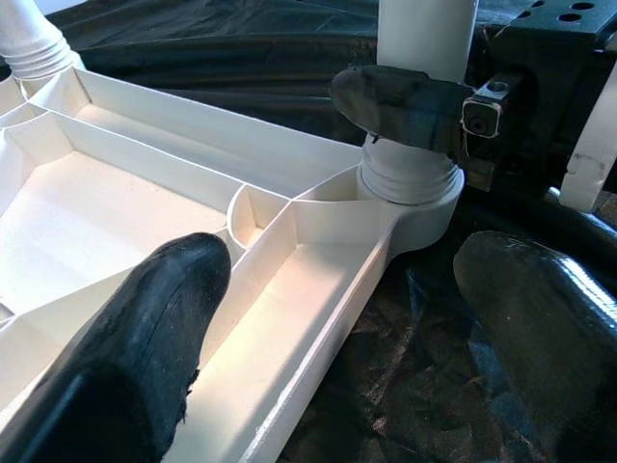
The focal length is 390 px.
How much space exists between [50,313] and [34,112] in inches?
7.09

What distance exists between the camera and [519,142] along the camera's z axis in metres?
0.125

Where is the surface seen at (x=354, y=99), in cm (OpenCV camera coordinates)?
(1.5, -4.6, 13.5)

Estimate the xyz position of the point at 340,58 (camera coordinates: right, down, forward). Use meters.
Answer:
(0.023, -0.133, 0.296)

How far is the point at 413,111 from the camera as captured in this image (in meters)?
0.120

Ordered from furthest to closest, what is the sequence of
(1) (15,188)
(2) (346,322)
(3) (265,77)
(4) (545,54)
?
1. (3) (265,77)
2. (1) (15,188)
3. (2) (346,322)
4. (4) (545,54)

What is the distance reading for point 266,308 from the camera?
0.519 feet

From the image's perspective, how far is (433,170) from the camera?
5.58 inches

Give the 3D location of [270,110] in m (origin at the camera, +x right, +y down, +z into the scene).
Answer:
(-0.027, -0.082, 0.263)

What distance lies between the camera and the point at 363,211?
0.526 feet

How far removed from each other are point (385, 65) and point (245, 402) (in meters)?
0.124

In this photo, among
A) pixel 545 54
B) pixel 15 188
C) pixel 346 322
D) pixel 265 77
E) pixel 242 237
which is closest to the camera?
pixel 545 54

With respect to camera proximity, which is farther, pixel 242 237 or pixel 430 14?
pixel 242 237

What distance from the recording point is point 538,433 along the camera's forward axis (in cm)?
6.8

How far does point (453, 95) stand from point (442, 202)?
4.8cm

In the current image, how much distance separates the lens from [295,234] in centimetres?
17.4

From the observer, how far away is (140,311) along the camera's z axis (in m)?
0.062

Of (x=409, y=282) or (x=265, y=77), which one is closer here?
(x=409, y=282)

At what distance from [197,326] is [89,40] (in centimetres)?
37.4

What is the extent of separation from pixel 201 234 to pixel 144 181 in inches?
6.03

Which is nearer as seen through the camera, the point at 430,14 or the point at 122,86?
the point at 430,14

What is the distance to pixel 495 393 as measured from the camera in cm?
13.0
